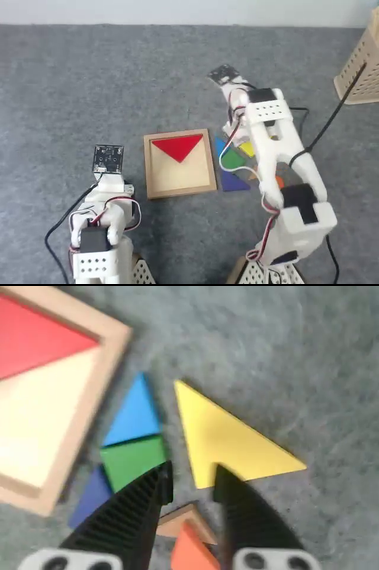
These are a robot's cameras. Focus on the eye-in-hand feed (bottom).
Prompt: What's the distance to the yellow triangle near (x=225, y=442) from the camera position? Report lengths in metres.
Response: 0.15 m or so.

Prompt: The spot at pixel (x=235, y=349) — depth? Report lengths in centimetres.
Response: Depth: 15 cm.

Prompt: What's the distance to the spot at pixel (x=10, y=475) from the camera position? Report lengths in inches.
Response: The spot at pixel (x=10, y=475) sits about 6 in away.

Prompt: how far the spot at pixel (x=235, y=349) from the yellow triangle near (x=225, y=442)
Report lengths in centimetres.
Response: The distance is about 5 cm.

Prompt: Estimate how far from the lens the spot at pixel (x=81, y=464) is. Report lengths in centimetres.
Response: The depth is 16 cm.

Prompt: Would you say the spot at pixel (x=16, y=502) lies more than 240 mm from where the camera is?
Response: Nope.

